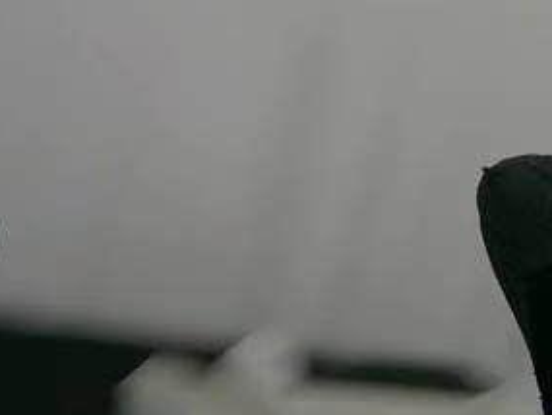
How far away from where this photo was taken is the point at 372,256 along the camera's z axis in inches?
32.70

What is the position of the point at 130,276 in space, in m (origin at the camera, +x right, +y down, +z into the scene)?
(-0.136, 0.064, 0.736)

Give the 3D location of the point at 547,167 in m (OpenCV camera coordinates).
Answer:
(0.031, -0.005, 0.095)

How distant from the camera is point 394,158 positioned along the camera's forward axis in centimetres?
80.7

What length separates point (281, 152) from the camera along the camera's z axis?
2.497 feet

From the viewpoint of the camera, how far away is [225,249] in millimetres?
768

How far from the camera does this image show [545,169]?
0.094 metres

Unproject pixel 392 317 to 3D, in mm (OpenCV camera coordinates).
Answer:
(119, 112, 860)

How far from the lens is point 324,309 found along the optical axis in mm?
827

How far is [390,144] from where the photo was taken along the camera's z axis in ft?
2.629

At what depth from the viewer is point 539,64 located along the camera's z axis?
84.0cm

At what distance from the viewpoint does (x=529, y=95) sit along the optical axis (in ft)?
2.781
